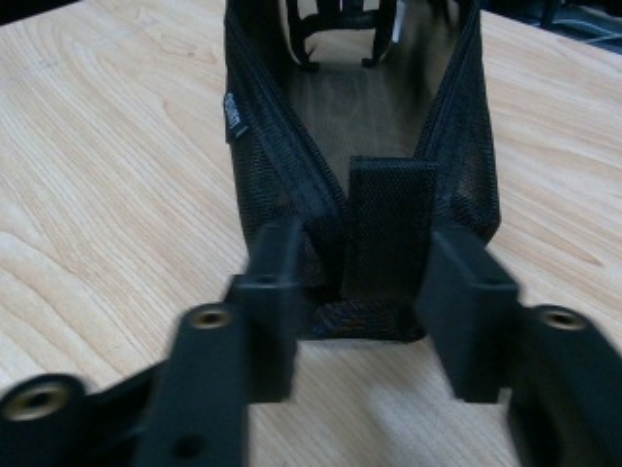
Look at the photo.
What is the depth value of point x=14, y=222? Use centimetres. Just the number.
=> 19.2
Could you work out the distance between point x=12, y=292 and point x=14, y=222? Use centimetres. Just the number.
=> 4.0
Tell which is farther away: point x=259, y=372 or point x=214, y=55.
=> point x=214, y=55
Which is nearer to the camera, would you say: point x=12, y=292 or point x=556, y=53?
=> point x=12, y=292
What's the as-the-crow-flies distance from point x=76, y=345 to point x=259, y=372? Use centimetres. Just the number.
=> 10.7
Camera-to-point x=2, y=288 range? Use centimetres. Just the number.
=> 16.9
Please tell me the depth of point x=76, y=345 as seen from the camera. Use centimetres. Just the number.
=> 15.3
